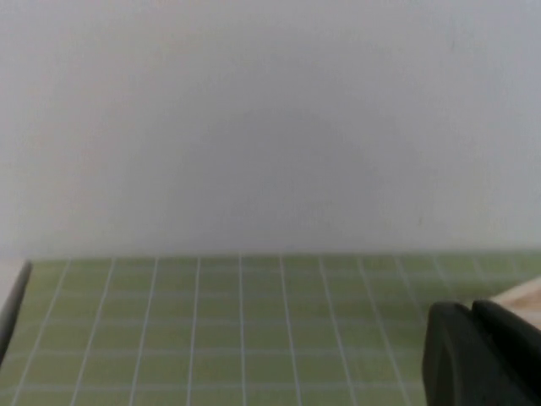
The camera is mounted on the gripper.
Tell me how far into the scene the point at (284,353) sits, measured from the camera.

0.495 metres.

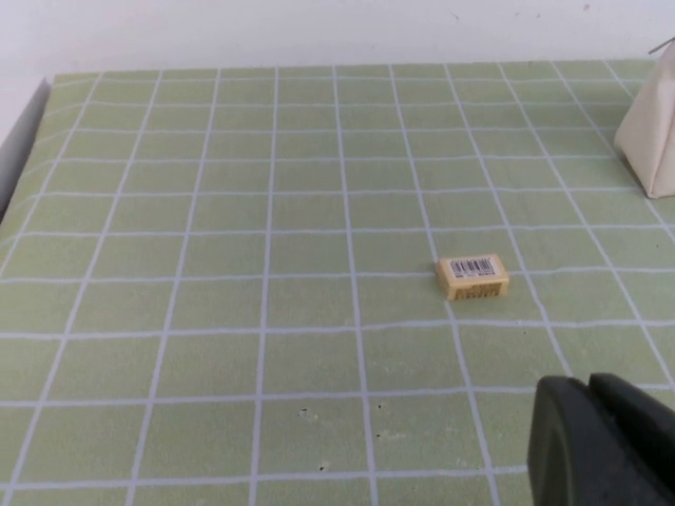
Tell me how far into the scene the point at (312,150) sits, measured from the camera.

0.455 metres.

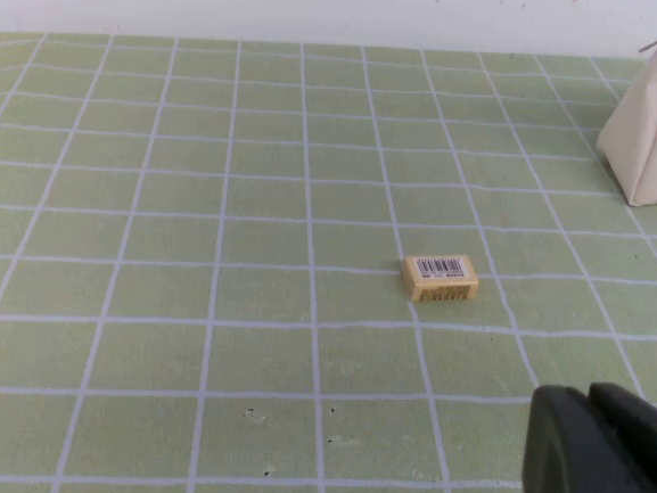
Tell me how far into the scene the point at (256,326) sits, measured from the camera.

0.318 metres.

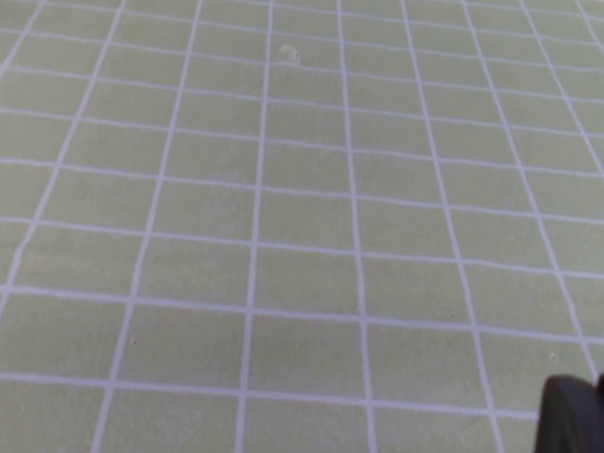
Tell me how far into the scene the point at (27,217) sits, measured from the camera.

0.340 metres.

